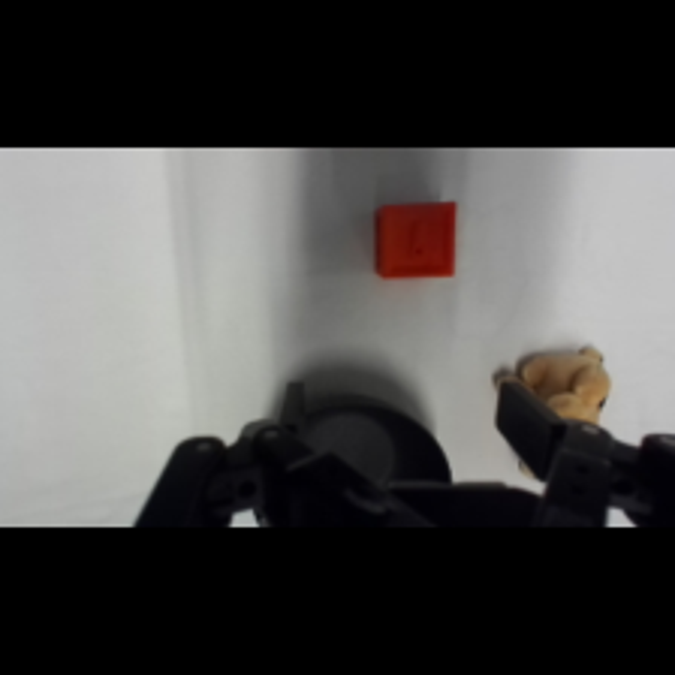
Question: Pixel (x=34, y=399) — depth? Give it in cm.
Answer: 35.8

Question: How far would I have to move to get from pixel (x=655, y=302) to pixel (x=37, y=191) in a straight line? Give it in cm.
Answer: 56.6

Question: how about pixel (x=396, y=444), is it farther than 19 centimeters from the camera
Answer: Yes

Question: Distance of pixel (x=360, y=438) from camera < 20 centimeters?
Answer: No

